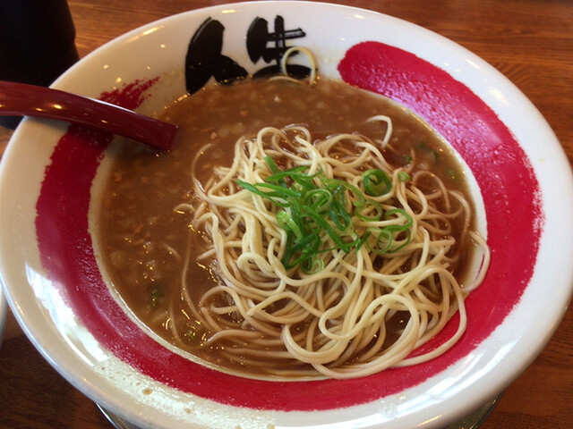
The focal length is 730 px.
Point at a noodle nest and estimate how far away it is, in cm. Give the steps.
Location: (346, 280)
Edges: (188, 261), (481, 280)
Apparent size = sqrt((481 - 188)**2 + (280 - 261)**2) = 294 px
True size ~ 11.0 cm
Depth = focal length * true size / apparent size = 730 * 11.0 / 294 = 27.3 cm
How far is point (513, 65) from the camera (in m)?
0.388
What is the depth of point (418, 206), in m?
0.300
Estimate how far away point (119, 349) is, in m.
0.235
